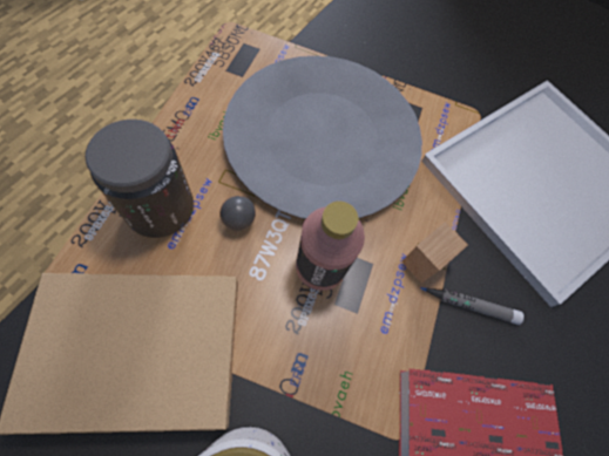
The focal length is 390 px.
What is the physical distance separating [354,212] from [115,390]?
0.261 metres

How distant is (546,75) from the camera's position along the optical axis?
1.959 feet

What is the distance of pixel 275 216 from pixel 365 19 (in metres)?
0.375

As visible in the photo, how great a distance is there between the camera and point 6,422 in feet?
1.117

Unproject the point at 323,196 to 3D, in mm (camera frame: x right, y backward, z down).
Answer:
(23, -470, -39)

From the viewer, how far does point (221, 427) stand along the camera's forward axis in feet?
1.153

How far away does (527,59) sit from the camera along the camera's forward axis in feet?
1.994

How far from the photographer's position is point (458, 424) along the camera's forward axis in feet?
1.205

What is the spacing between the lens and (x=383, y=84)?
21.14 inches

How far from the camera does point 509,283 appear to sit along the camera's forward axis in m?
0.458

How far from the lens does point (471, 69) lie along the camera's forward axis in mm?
588

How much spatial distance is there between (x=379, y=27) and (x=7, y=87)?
5.407 feet

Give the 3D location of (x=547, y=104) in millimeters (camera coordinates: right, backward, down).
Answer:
(362, -569, -185)

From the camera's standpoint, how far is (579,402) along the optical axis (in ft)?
1.354

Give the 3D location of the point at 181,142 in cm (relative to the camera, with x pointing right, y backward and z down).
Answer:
(-15.4, -49.4, -10.9)

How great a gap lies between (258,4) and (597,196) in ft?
6.060
